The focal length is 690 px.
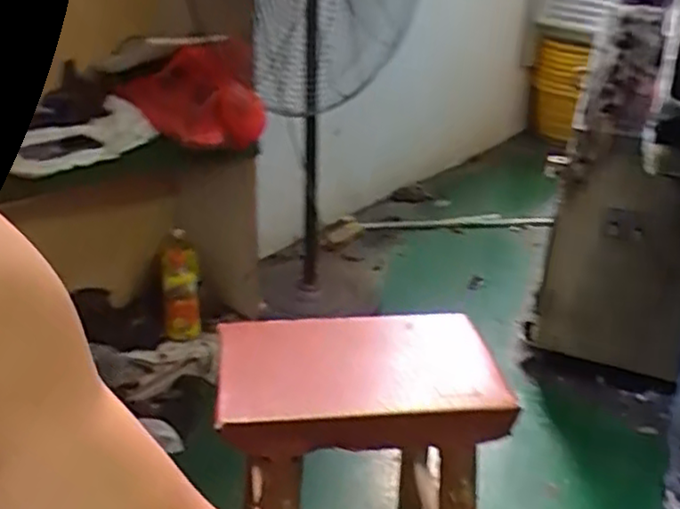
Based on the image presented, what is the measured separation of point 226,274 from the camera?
1850 mm

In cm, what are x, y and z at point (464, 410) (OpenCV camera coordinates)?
(15.3, 19.2, 84.7)

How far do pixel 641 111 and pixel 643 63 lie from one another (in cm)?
10.3

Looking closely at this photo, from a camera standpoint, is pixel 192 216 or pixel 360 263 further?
pixel 360 263

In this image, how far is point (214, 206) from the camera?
71.54 inches

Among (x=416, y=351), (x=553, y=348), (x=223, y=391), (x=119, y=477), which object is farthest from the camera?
(x=553, y=348)

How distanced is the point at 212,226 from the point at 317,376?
1.03 metres

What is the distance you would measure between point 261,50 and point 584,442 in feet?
4.03

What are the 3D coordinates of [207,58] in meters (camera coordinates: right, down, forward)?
(-0.287, -0.427, 1.498)

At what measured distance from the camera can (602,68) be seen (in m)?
1.68

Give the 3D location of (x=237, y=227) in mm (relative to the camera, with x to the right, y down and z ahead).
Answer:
(-267, -71, 1789)

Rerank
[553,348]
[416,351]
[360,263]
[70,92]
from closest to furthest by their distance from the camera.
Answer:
[416,351]
[70,92]
[553,348]
[360,263]

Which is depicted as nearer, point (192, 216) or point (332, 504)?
point (332, 504)

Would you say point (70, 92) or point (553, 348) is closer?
point (70, 92)

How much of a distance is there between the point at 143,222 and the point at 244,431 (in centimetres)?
122.7

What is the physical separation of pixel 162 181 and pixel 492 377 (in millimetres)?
1296

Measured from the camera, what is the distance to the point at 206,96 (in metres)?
1.46

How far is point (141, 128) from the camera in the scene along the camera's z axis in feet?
4.89

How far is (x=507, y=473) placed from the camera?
1429mm

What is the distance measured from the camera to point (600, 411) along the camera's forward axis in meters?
1.68

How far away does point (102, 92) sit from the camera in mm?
1584

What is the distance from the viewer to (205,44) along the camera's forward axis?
4.979 feet

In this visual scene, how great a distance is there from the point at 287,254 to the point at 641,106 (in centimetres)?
127.9
